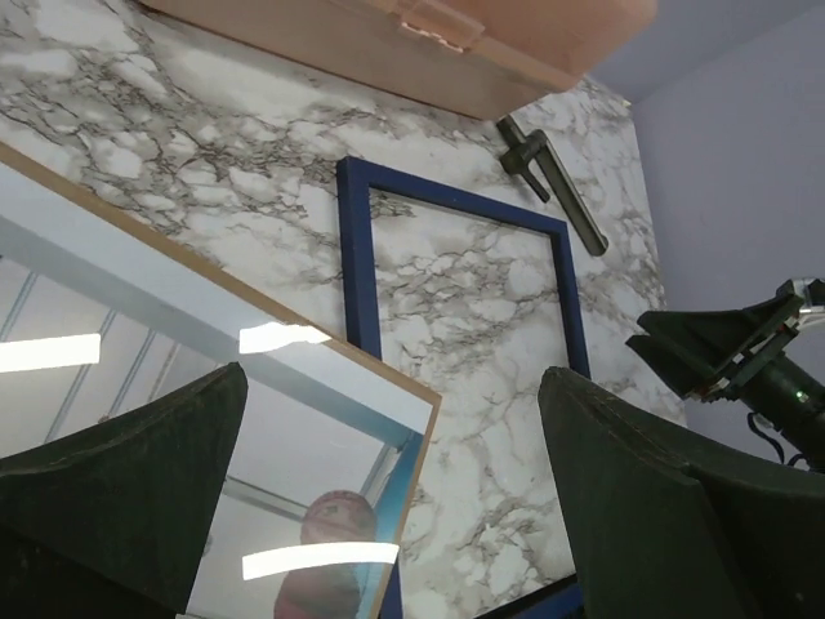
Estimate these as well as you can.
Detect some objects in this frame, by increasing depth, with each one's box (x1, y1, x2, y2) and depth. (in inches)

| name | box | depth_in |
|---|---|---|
| glass-topped display box | [0, 147, 440, 619] | 12.0 |
| blue rectangular frame | [336, 157, 590, 619] | 17.3 |
| pink object | [141, 0, 657, 120] | 17.8 |
| dark metal bar handle | [536, 142, 608, 257] | 26.9 |

